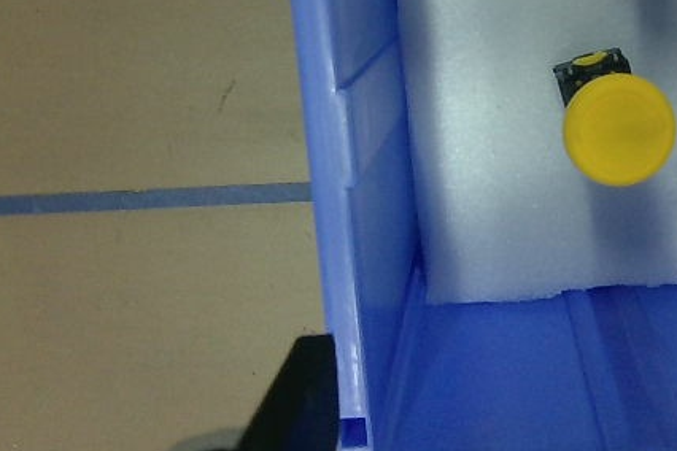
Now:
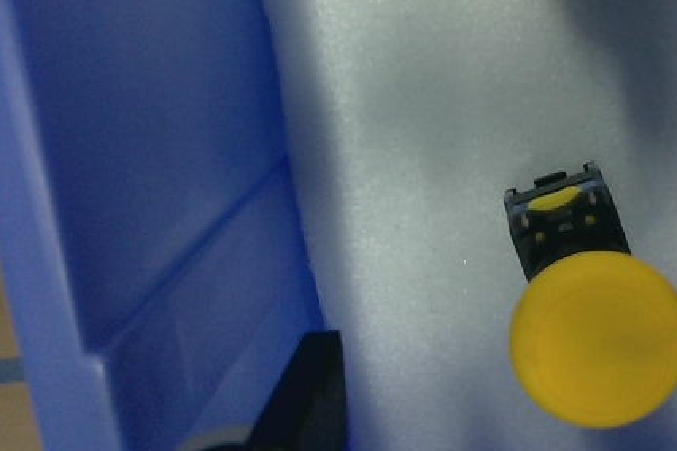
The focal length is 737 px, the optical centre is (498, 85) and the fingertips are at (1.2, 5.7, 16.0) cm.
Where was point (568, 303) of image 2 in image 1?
[601, 102]
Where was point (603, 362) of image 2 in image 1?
[620, 141]
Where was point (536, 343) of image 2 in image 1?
[580, 126]
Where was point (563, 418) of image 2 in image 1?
[593, 178]
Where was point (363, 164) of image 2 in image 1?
[452, 43]
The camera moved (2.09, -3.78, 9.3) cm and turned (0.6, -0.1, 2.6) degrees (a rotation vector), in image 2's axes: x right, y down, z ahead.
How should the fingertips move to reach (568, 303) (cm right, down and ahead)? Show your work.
Same point in image 1: (601, 102)
Lens distortion: small
Corrected for the turn = (601, 102) rotated by (-0.6, 0.1, -2.6) degrees = (603, 105)
Parallax in y = 105 - 303 = -198 px
Pixels from centre = 105 - 85 = 20 px
Depth = (focal length × move down - pixels from centre × move ahead) / parallax = (737 × (-3.78) - 20 × 9.3) / (-198) = (-2785.86 - 186) / (-198) = -2971.86 / (-198) = 15.0 cm
Right of the camera = (x - centre x) × depth / focal length = (568 - 498) × 15.0 / 737 = 1.4 cm
Down from the camera = (y - centre y) × depth / focal length = (303 - 85) × 15.0 / 737 = 4.4 cm
Offset = (right, down, depth) - fingertips = (1.4, 4.4, 15.0) - (1.2, 5.7, 16.0) = (0.2, -1.3, -1.0) cm
Is that point where the fingertips would close? maybe
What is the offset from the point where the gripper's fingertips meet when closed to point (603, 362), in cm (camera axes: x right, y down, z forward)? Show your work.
Same point in image 1: (620, 141)
Lens distortion: small
Corrected for the turn = (620, 141) rotated by (-0.6, 0.1, -2.6) degrees = (624, 143)
Parallax in y = 143 - 362 = -219 px
Pixels from centre = 143 - 85 = 58 px
Depth = (focal length × move down - pixels from centre × move ahead) / parallax = (737 × (-3.78) - 58 × 9.3) / (-219) = (-2785.86 - 539.4) / (-219) = -3325.26 / (-219) = 15.2 cm
Right of the camera = (x - centre x) × depth / focal length = (603 - 498) × 15.2 / 737 = 2.2 cm
Down from the camera = (y - centre y) × depth / focal length = (362 - 85) × 15.2 / 737 = 5.7 cm
Offset = (right, down, depth) - fingertips = (2.2, 5.7, 15.2) - (1.2, 5.7, 16.0) = (1.0, 0.0, -0.8) cm
Is that point where the fingertips would close? yes
